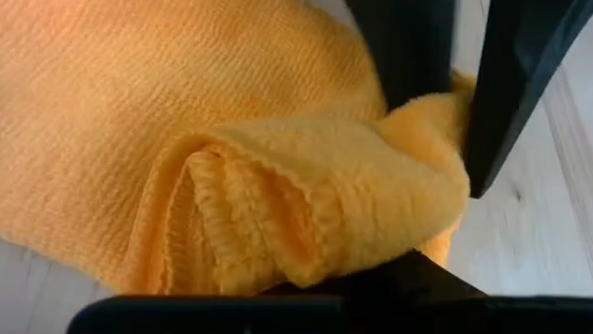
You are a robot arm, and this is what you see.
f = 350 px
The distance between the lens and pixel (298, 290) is 2.6 in.
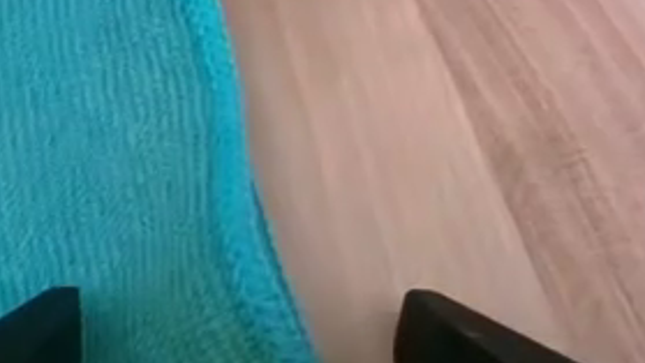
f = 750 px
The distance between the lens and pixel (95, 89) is 4.8 in.
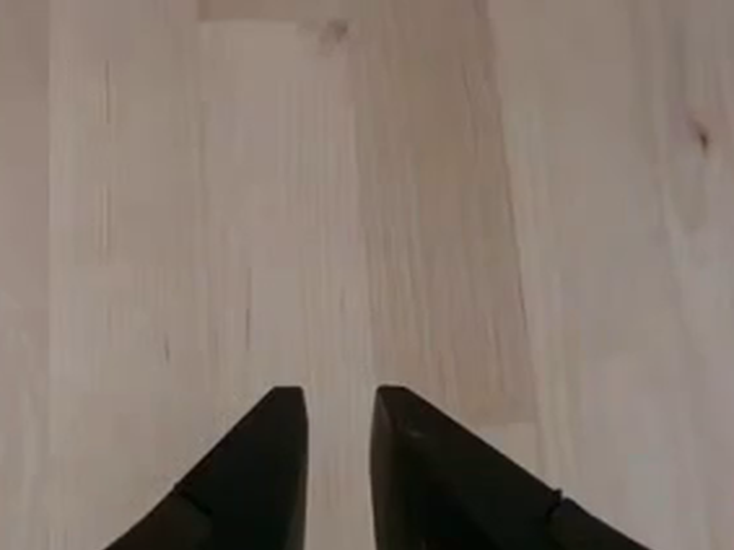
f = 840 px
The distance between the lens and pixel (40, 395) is 9.0 in.
